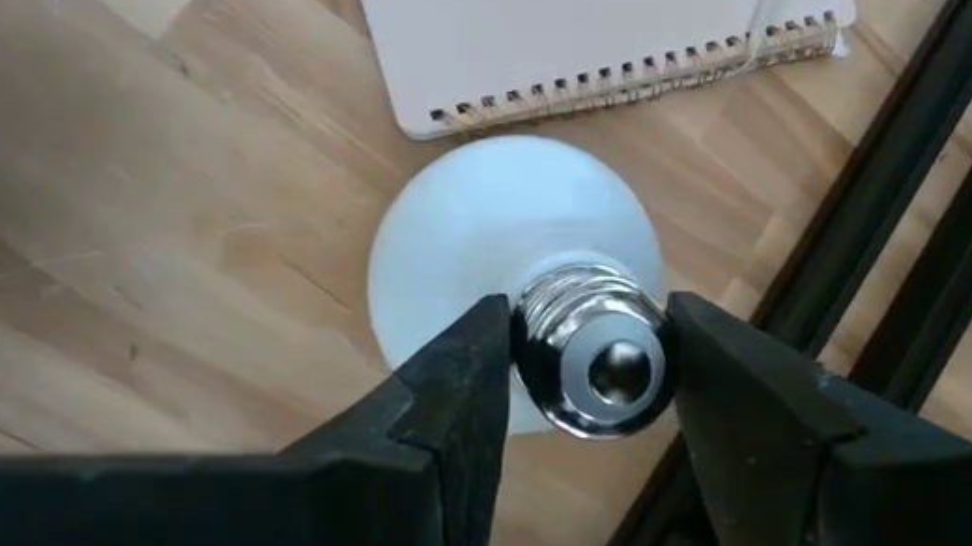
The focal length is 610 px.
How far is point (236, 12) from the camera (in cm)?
16.6
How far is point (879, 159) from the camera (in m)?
0.237
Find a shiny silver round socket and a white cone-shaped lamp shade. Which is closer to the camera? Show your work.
Shiny silver round socket: at (589, 333), depth ≈ 9.2 cm
White cone-shaped lamp shade: at (514, 208), depth ≈ 14.4 cm
Compare the depths: 9.2 < 14.4
Closer: shiny silver round socket
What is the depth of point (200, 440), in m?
0.176
